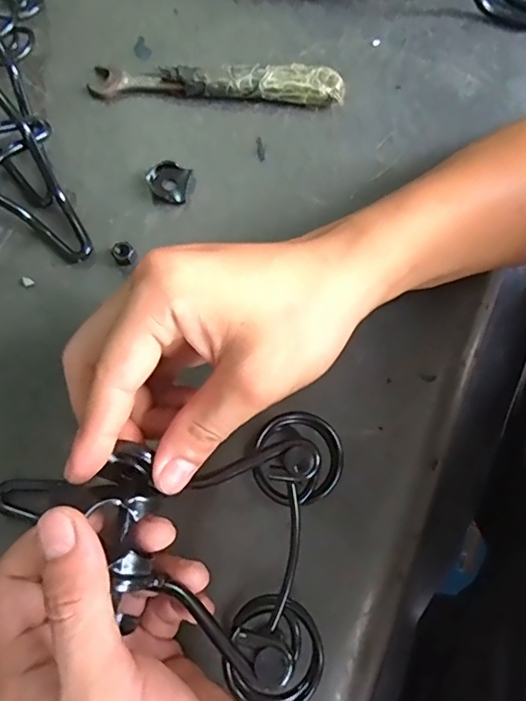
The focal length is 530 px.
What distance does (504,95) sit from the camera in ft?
1.165

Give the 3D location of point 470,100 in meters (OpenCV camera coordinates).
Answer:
(0.138, -0.166, 0.353)

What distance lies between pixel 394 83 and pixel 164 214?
0.596ft

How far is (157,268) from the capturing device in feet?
0.647

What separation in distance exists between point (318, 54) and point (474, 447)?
0.967ft

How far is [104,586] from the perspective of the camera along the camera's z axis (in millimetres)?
189

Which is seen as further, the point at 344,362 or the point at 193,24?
the point at 193,24

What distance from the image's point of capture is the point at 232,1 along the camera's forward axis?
0.383m

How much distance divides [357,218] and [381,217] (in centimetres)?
1.0

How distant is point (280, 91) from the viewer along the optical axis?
1.142 ft

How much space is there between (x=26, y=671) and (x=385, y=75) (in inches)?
15.41

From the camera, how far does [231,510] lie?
0.954 feet

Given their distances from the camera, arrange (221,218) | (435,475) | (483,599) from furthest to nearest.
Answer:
(483,599)
(221,218)
(435,475)

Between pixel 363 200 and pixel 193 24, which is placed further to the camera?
pixel 193 24

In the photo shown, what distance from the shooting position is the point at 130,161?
35.0cm

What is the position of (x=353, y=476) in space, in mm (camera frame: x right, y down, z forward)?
(49, 69, 291)

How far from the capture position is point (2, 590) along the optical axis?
0.217m

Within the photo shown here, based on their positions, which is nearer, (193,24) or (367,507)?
(367,507)

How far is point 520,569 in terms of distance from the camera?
0.425 meters

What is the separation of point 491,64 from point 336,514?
31.6 cm

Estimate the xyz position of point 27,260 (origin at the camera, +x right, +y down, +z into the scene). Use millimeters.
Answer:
(-146, -56, 329)

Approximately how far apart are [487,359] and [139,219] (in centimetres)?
26.7

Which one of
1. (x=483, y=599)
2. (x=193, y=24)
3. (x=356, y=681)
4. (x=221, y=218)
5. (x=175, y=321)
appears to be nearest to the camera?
(x=175, y=321)
